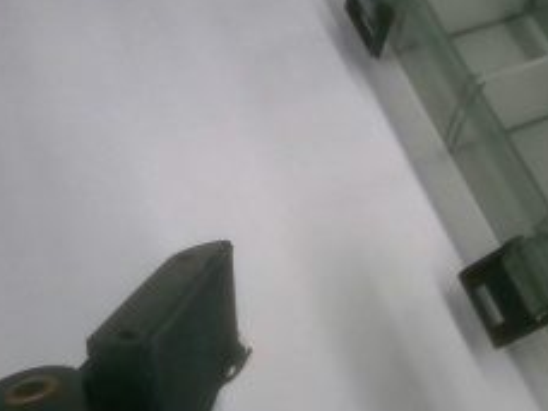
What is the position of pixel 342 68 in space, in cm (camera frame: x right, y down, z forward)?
(2.7, -5.4, 20.8)

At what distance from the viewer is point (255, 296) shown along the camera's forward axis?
174mm

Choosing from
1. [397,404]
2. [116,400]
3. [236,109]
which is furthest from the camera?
[236,109]

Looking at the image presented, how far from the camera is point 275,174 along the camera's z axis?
191 mm

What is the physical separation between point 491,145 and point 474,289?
45mm

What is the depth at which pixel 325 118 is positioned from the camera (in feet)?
0.654

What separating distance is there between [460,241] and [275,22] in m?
0.116

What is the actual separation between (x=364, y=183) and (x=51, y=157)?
4.39 inches

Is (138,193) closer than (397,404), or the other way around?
(397,404)

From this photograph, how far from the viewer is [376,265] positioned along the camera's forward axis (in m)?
0.174

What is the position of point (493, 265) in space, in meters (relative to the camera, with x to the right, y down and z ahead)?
(0.067, 0.018, 0.150)

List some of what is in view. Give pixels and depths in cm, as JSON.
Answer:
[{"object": "black latch", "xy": [508, 292], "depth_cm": 14.6}]

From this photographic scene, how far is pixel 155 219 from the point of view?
18.8 cm

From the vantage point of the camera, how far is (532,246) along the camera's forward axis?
0.138 m

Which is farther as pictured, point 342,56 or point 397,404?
point 342,56

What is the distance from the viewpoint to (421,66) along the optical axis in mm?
180

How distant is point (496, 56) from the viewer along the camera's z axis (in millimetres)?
204

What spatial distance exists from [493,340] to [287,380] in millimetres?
65
